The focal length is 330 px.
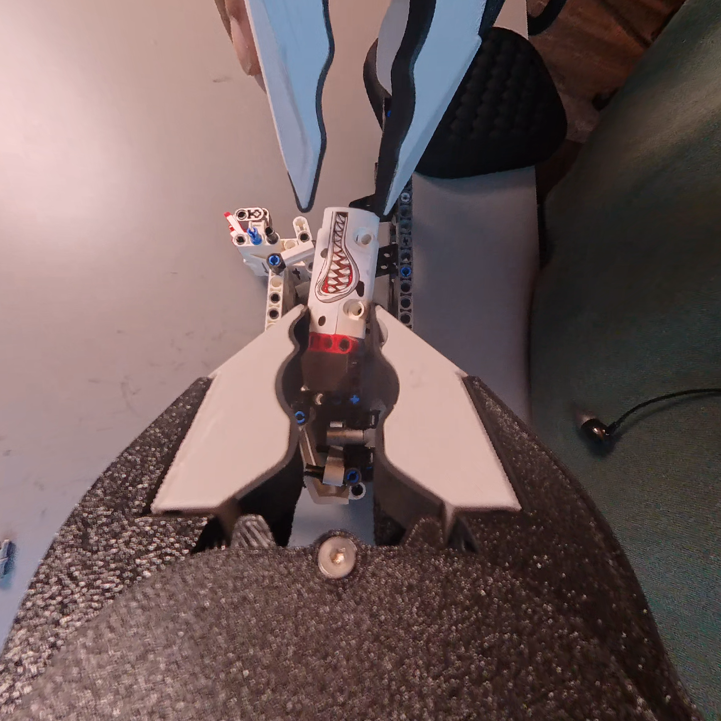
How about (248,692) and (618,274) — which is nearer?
(248,692)

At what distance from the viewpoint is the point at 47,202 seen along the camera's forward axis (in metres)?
0.174

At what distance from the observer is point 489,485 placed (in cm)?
7.0

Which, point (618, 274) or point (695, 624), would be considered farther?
point (618, 274)

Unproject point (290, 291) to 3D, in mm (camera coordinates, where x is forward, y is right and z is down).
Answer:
(165, -36, -35)

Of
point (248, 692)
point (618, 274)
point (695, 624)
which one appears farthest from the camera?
point (618, 274)

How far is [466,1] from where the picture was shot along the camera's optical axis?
10.0 cm

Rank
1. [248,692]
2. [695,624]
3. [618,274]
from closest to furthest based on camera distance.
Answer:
[248,692]
[695,624]
[618,274]

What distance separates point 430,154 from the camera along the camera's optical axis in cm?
24.8

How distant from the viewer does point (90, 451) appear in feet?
0.547

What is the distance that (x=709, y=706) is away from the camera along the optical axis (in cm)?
15.8

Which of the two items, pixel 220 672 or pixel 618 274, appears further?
pixel 618 274

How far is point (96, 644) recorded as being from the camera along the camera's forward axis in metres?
0.044

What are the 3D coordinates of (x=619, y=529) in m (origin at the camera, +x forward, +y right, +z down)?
(0.187, 0.136, 0.089)

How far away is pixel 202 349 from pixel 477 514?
174 mm

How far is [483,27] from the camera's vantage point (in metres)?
0.106

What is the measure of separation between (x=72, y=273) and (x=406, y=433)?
0.204m

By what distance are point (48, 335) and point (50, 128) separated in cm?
12.2

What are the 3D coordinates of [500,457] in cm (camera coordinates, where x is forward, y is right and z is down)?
(7.5, 3.0, 2.1)

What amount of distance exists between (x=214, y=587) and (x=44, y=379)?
0.183 metres

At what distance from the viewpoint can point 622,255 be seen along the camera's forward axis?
194mm

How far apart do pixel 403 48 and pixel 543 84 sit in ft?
0.895

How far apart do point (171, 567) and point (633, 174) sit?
0.280 meters
